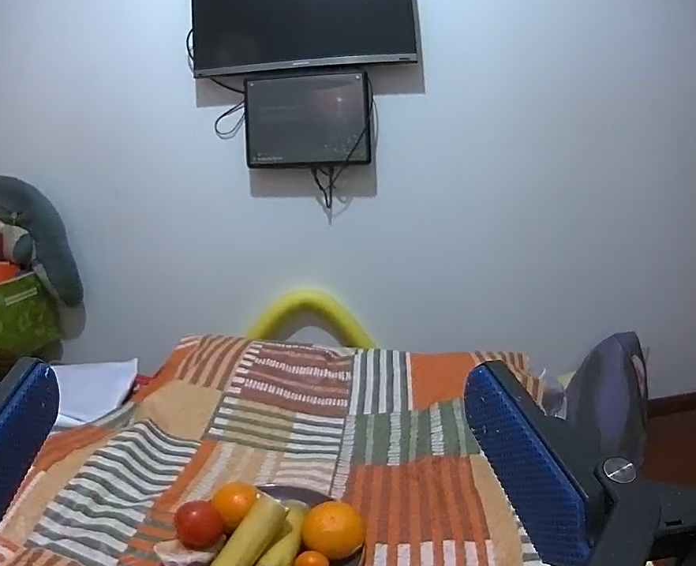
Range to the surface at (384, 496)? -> The surface at (384, 496) sits about 0.57 meters away.
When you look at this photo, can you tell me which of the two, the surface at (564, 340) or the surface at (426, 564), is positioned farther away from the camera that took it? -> The farther one is the surface at (564, 340).
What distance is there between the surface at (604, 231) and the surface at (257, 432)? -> My estimate is 1.35 meters.
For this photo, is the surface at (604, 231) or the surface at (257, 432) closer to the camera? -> The surface at (257, 432) sits closer.
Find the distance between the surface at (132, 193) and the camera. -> Its depth is about 1.60 meters.
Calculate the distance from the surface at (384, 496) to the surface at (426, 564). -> It's about 0.14 meters.
